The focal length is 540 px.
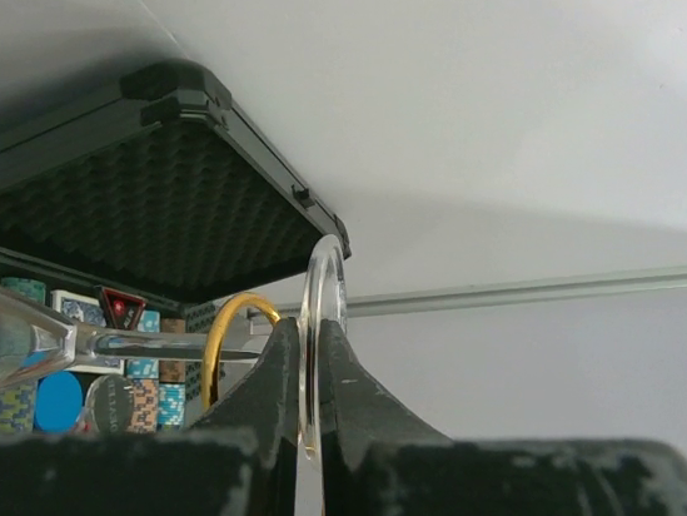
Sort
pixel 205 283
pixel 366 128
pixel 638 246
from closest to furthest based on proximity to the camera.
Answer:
pixel 366 128, pixel 205 283, pixel 638 246

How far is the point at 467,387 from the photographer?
0.86 meters

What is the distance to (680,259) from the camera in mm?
770

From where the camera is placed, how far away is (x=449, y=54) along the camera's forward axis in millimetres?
350

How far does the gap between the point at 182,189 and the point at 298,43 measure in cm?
14.9

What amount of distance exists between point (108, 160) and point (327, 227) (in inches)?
8.70

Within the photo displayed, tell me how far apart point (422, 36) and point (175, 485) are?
0.34 meters

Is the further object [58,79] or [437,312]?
[437,312]

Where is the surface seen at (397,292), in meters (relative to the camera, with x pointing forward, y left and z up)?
(0.899, -0.088, -0.057)

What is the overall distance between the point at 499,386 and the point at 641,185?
1.337 feet

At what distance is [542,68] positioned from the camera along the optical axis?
366mm

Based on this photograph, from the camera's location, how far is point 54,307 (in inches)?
17.01

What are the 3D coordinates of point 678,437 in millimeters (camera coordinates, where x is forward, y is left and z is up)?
(762, -465, -250)

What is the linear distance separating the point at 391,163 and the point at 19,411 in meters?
0.35

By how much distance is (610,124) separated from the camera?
0.44 metres

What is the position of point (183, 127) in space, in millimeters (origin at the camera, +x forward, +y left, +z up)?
(327, 98, 80)

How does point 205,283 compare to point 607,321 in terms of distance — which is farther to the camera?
point 607,321

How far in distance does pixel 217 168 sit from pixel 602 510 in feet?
1.25

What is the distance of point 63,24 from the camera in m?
0.30

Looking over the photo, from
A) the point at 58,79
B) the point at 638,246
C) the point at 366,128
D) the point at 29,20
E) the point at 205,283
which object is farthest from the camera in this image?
the point at 638,246

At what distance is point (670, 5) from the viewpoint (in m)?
0.32

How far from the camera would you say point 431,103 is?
0.40 meters

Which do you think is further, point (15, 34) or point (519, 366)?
point (519, 366)
